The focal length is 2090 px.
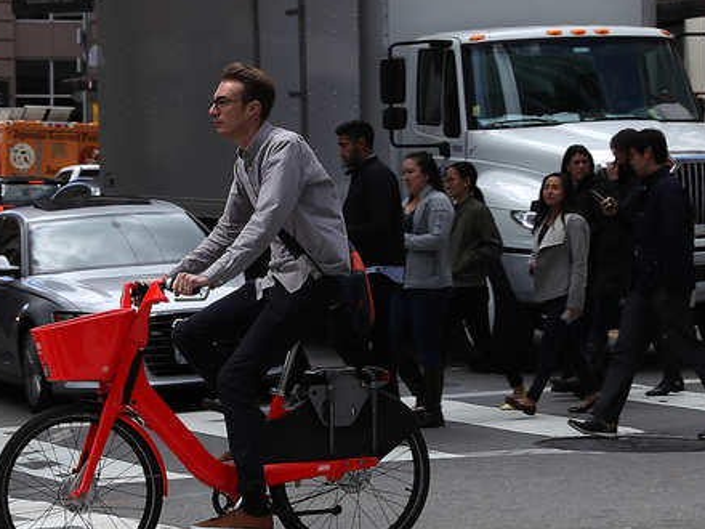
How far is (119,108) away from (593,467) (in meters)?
11.6

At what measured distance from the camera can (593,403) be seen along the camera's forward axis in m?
13.8

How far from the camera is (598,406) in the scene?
12.3 m

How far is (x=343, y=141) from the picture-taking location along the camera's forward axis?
1254 cm

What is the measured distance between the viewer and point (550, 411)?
547 inches

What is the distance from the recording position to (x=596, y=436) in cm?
1229

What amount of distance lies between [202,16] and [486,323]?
21.8ft

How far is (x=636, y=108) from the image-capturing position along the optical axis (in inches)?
669

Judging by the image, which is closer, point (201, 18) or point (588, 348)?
point (588, 348)

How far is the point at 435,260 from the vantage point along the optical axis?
12.9m

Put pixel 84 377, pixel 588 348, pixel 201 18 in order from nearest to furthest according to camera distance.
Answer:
pixel 84 377 → pixel 588 348 → pixel 201 18

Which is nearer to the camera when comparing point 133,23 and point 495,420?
point 495,420

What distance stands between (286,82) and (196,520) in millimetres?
8755

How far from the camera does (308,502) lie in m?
8.23

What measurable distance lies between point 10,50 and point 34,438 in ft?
200

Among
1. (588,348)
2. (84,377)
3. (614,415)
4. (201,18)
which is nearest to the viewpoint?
(84,377)

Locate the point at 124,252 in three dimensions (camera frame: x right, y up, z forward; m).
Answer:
(-1.69, 0.09, 15.41)

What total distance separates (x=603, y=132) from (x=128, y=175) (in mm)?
6701

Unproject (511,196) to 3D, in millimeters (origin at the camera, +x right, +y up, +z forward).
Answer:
(1224, 523, 16026)

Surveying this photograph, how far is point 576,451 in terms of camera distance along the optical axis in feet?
38.6

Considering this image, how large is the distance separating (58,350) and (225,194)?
11280mm

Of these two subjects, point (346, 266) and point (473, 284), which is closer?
point (346, 266)

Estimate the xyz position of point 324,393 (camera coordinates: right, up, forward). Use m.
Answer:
(-0.11, -0.51, 8.21)
